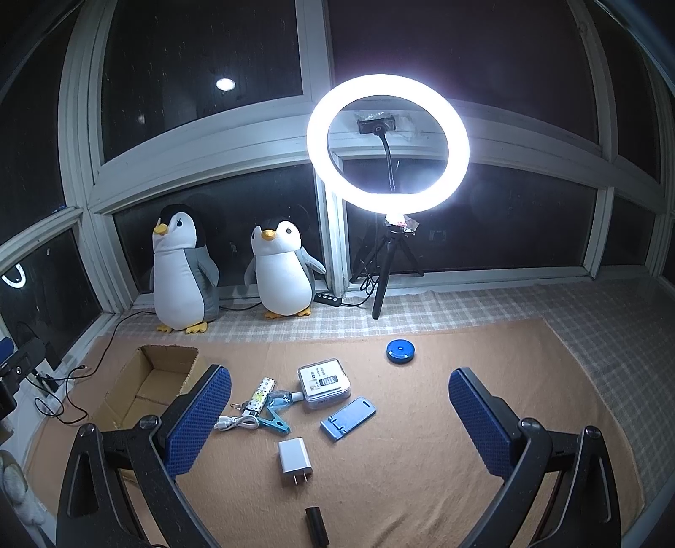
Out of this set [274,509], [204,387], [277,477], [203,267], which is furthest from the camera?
[203,267]

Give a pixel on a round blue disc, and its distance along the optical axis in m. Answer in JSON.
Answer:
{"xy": [400, 350], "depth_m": 0.438}

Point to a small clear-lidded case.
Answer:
[324,383]

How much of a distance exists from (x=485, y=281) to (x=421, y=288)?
0.20 metres

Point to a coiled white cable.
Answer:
(236, 422)

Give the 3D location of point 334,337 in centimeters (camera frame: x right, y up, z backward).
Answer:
(-0.9, -8.8, -51.0)

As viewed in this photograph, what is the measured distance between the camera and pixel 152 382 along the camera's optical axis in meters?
0.39

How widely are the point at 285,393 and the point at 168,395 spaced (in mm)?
229

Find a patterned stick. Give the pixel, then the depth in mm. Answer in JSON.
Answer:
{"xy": [263, 392], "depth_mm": 380}

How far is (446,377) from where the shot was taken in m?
0.39

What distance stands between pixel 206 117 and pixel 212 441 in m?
0.61

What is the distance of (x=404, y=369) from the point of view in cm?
41.7

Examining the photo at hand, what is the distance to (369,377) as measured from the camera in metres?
0.41

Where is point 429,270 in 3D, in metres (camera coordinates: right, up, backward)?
(0.239, 0.058, -0.658)

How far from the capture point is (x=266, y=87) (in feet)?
1.31

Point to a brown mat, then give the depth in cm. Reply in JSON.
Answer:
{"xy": [422, 464], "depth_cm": 26.7}

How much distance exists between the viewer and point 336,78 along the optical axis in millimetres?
397

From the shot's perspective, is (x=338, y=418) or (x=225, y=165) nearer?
(x=338, y=418)

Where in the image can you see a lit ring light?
(388,145)

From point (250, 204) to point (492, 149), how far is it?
571 mm

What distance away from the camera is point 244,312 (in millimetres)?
609

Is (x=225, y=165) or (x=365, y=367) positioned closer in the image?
(x=365, y=367)

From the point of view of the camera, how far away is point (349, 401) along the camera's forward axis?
14.65 inches
